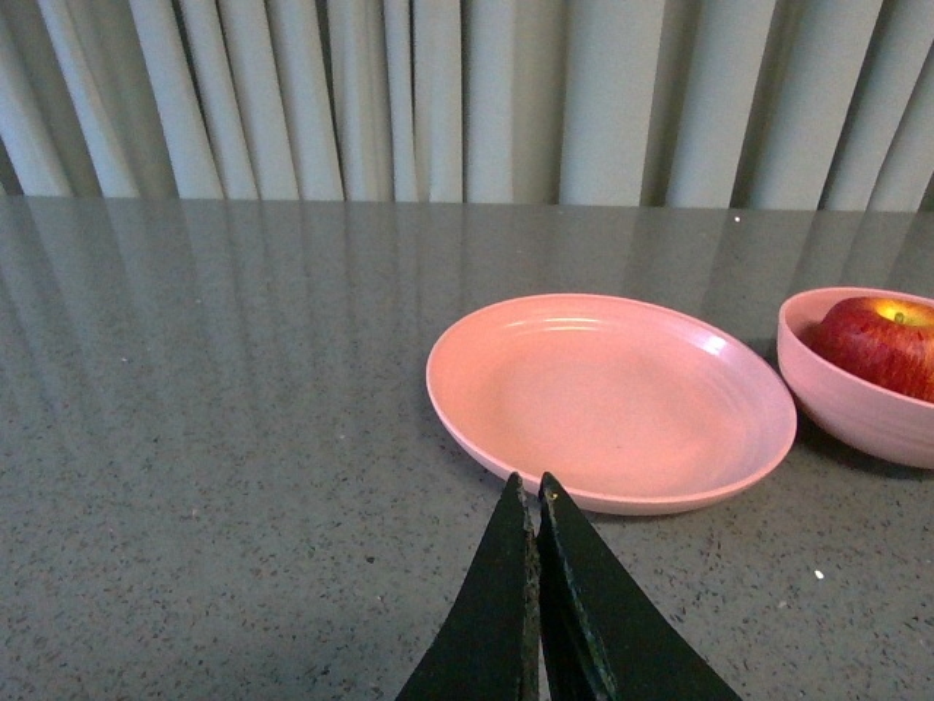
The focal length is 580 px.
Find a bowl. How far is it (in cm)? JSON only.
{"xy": [863, 408], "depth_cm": 26.5}
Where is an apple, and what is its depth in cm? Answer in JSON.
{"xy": [885, 339], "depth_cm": 28.8}
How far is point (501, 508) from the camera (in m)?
0.086
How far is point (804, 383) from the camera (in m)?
0.291
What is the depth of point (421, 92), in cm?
62.2
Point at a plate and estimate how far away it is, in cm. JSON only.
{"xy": [612, 402], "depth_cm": 33.1}
